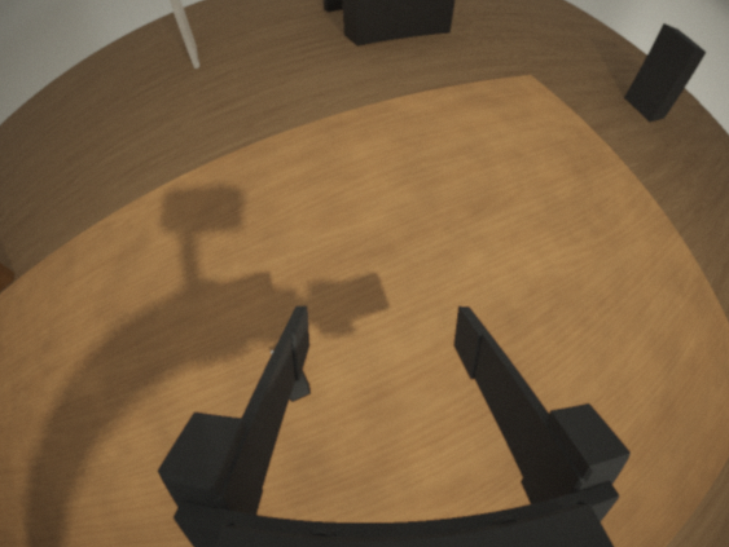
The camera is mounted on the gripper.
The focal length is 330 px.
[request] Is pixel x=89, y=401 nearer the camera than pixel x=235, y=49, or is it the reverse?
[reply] Pixel x=89, y=401.
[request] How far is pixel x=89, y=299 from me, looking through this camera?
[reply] About 23.5 cm.
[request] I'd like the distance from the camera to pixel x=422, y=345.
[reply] About 21.8 cm.
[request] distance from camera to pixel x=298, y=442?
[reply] About 19.1 cm.
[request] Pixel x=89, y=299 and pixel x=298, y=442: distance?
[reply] About 23.6 cm.
